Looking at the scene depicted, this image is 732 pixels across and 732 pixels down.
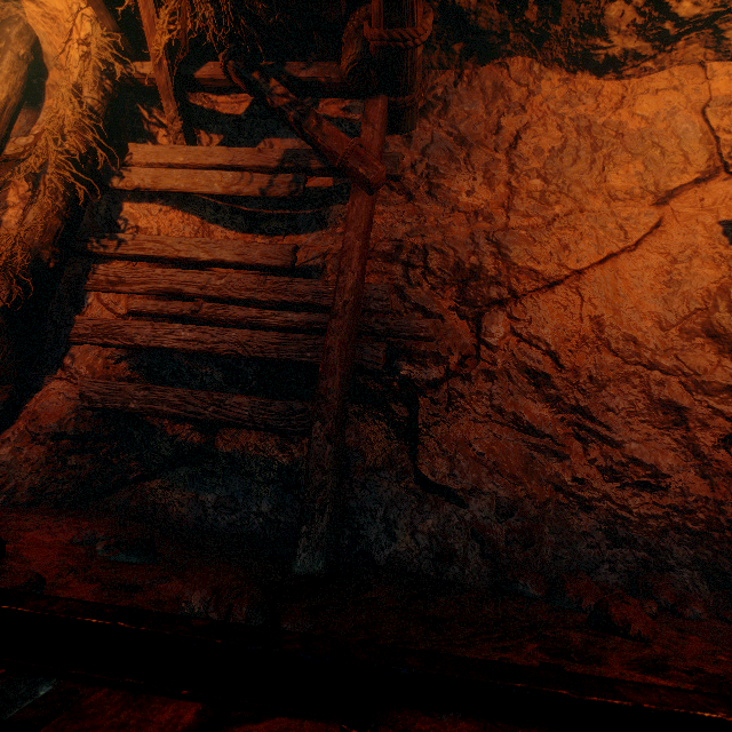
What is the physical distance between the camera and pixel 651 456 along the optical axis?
2.87 m

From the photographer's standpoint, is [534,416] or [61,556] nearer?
[61,556]

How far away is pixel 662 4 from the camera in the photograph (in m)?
2.92

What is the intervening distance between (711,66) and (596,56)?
3.41 feet

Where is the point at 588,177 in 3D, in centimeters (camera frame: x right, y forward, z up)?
(205, 338, 174)

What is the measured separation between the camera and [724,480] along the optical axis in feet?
8.85

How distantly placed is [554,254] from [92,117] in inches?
170

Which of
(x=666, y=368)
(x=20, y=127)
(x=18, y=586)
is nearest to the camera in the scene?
(x=18, y=586)

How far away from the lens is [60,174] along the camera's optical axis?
310 cm

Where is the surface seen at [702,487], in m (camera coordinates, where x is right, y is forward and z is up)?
(2.53, 2.75, -0.91)

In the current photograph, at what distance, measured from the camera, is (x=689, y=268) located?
3105mm

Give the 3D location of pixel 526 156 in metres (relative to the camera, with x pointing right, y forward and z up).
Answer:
(1.53, 3.48, 2.00)

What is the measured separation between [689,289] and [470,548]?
2792mm

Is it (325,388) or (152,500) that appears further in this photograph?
(152,500)

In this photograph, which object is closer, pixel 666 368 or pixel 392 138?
pixel 666 368

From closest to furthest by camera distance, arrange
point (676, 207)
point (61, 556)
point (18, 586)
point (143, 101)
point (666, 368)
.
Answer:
point (18, 586)
point (61, 556)
point (666, 368)
point (676, 207)
point (143, 101)

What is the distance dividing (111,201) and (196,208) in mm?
799

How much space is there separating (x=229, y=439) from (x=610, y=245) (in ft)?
12.4

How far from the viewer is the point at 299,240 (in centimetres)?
352

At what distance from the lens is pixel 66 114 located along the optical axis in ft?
10.5

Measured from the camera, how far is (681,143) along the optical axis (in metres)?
3.32

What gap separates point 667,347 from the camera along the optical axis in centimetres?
302

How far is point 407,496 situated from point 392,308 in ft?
5.03
